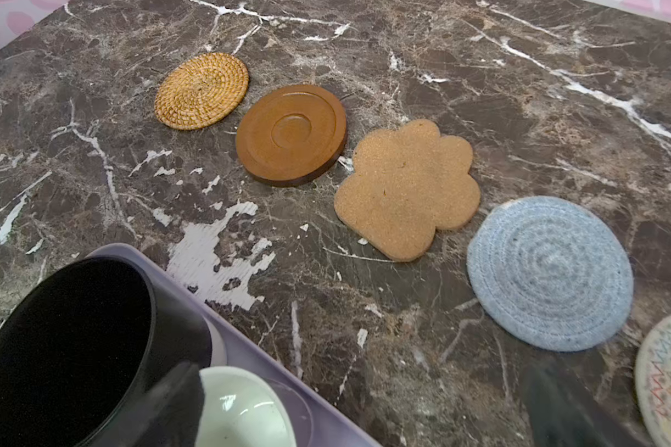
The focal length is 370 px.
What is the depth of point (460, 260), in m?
0.282
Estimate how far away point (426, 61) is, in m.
0.393
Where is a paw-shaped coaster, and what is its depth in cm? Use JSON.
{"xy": [410, 192], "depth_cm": 30.9}
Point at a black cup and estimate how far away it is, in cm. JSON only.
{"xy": [40, 419], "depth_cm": 19.2}
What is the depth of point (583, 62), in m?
0.363
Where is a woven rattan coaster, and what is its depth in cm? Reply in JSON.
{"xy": [201, 91], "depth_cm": 41.0}
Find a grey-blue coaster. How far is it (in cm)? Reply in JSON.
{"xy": [549, 270], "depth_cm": 26.3}
